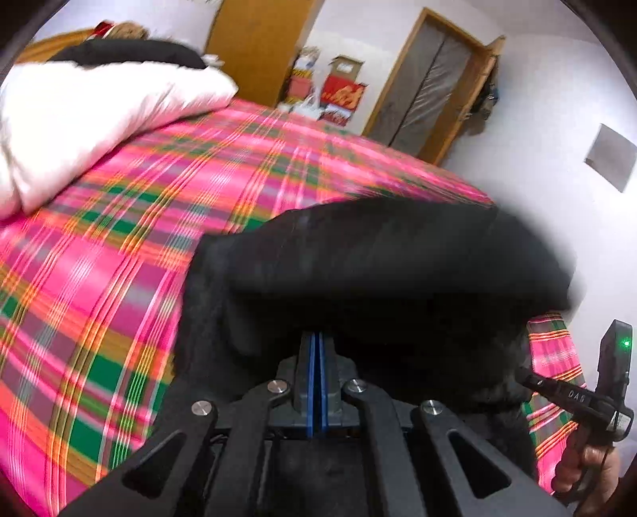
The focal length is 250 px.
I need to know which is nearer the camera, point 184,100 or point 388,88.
Point 184,100

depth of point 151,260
0.261 metres

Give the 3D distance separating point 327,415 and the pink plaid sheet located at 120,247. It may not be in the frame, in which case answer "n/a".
0.331 metres

